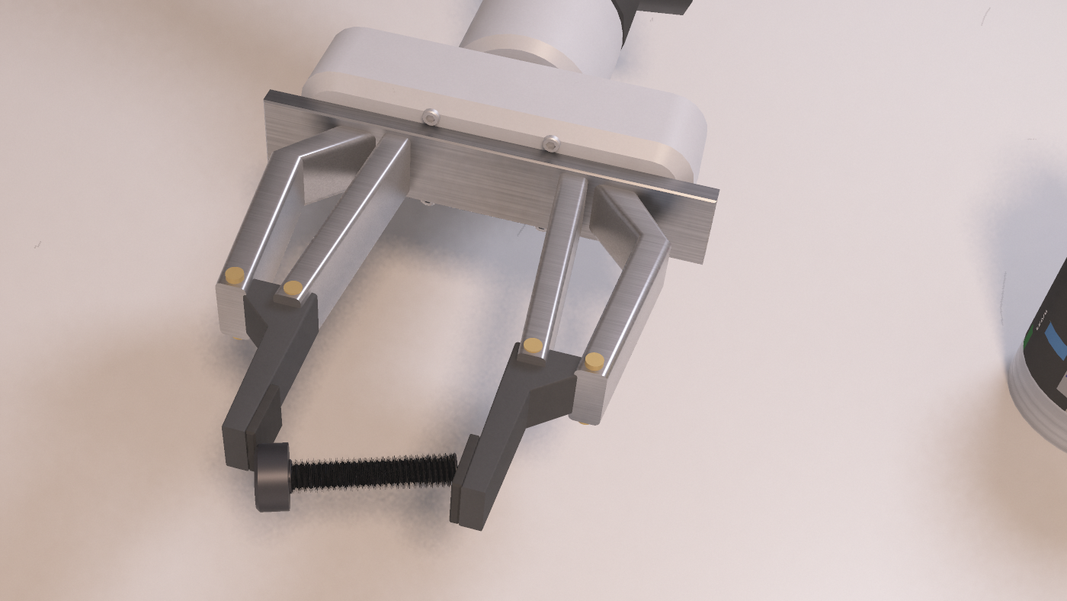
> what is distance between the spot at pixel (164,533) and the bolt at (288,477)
0.104 m
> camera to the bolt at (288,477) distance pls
0.310 m
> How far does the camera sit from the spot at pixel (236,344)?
0.454 m
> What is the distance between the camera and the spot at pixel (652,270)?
0.358 m
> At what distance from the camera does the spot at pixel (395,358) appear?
0.459 m
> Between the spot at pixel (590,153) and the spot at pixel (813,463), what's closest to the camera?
the spot at pixel (590,153)
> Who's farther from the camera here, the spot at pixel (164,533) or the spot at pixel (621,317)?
the spot at pixel (164,533)
